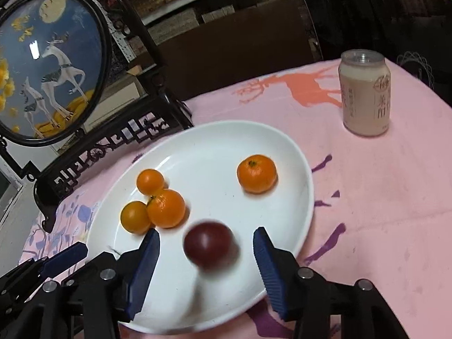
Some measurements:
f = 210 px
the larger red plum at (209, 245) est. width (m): 0.036
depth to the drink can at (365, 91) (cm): 16.1
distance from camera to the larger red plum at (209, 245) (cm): 15.0
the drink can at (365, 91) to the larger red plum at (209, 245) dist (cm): 21.2
